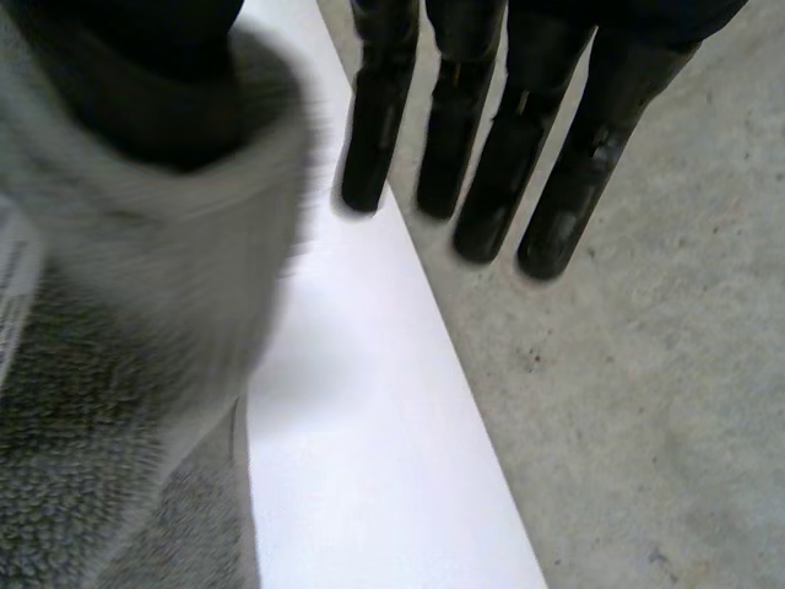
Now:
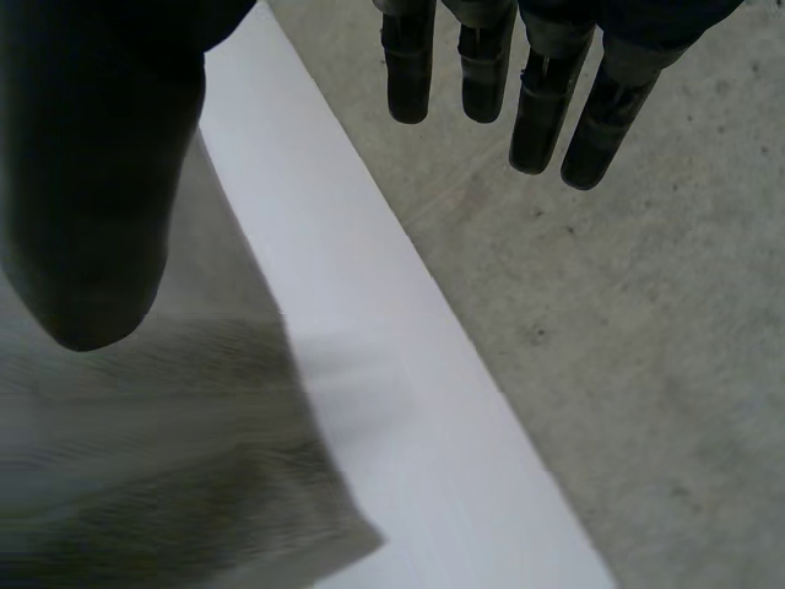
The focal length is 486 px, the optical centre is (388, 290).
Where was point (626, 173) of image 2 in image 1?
[665, 203]
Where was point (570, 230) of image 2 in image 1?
[592, 253]
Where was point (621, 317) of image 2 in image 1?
[630, 358]
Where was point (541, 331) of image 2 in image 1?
[538, 358]
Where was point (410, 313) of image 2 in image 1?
[402, 313]
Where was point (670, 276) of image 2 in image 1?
[692, 324]
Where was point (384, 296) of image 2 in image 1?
[378, 289]
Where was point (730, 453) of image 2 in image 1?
[722, 525]
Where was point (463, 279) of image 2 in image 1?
[459, 284]
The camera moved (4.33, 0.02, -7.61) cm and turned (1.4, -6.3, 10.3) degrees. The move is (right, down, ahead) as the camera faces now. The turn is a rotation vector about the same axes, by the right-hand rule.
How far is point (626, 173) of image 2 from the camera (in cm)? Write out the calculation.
In image 1: (665, 203)
Lens distortion: small
Without the rotation = (665, 203) rotated by (-1.4, 6.3, -10.3) degrees = (718, 153)
Parallax in x = 718 − 626 = 92 px
Pixels from centre = 718 − 388 = 330 px
Depth = (focal length × move right − pixels from centre × move ahead) ÷ parallax = (486 × 4.33 − 330 × (-7.61)) ÷ 92 = (2104.38 − (-2511.3)) ÷ 92 = 4615.68 ÷ 92 = 50.2 cm
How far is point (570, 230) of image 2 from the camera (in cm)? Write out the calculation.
In image 1: (592, 253)
Lens distortion: small
Without the rotation = (592, 253) rotated by (-1.4, 6.3, -10.3) degrees = (648, 221)
Parallax in x = 648 − 570 = 78 px
Pixels from centre = 648 − 388 = 260 px
Depth = (focal length × move right − pixels from centre × move ahead) ÷ parallax = (486 × 4.33 − 260 × (-7.61)) ÷ 78 = (2104.38 − (-1978.6)) ÷ 78 = 4082.98 ÷ 78 = 52.3 cm
